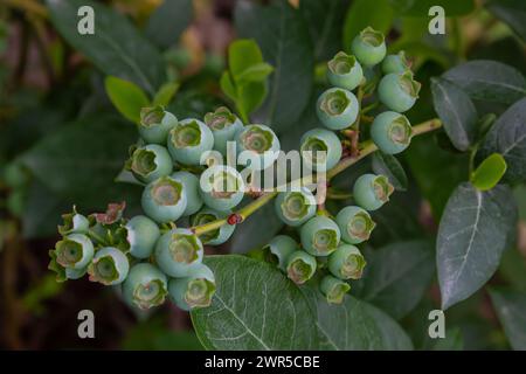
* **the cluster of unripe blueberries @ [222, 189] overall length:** 9 centimeters
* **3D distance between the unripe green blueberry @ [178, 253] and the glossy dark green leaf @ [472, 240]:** 8 centimeters
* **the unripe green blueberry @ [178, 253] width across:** 1 centimeter
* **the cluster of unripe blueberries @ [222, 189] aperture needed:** 5 centimeters
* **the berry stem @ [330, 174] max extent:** 7 centimeters
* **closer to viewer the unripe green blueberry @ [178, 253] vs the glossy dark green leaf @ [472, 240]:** the unripe green blueberry
